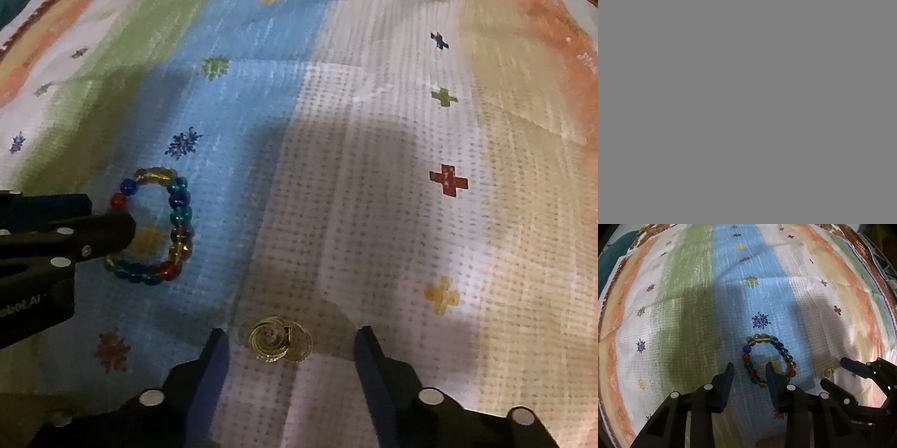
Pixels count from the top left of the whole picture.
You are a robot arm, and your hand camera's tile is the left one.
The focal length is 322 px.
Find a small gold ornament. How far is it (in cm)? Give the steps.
Location: (279, 339)
Edges: (248, 338), (312, 340)
Size in the image = sqrt((312 - 248)**2 + (340 - 338)**2) = 64 px
Real size ~ 2.6 cm
Depth = focal length * real size / size in the image = 322 * 2.6 / 64 = 13.1 cm
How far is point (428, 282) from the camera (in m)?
0.13
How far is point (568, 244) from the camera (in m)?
0.13
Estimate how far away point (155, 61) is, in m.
0.19
